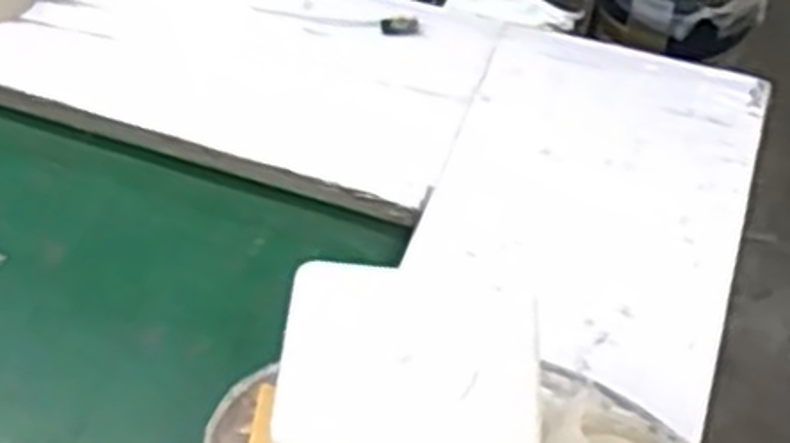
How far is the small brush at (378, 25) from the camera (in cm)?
112.9
